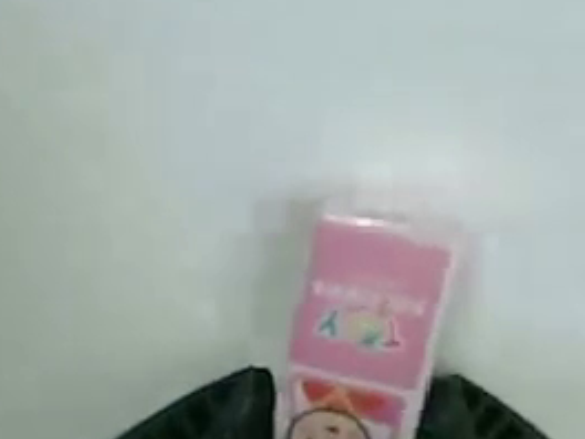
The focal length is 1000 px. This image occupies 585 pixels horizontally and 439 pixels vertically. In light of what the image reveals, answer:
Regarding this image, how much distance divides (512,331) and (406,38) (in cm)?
4.2

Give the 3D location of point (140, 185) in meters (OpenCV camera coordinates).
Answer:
(-0.021, -0.005, 0.138)

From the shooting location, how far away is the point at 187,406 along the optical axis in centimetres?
12.1

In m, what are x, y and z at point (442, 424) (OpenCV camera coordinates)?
(0.018, 0.025, 0.119)

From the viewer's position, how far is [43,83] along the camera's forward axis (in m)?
0.137

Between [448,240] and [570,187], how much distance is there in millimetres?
22

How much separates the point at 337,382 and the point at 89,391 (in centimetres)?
4.2

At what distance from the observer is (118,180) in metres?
0.138

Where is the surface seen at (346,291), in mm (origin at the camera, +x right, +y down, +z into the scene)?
(7, 9, 121)

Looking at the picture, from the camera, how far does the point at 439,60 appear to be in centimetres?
12.8

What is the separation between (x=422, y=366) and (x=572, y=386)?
2.9 centimetres

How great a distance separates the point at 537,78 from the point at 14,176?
72mm

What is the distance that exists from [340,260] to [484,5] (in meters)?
0.037

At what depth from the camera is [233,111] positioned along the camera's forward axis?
0.134 m

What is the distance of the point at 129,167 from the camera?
138mm

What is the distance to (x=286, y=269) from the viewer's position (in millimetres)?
138

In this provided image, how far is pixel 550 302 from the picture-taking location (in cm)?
13.4

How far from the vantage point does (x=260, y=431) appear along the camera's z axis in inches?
4.91
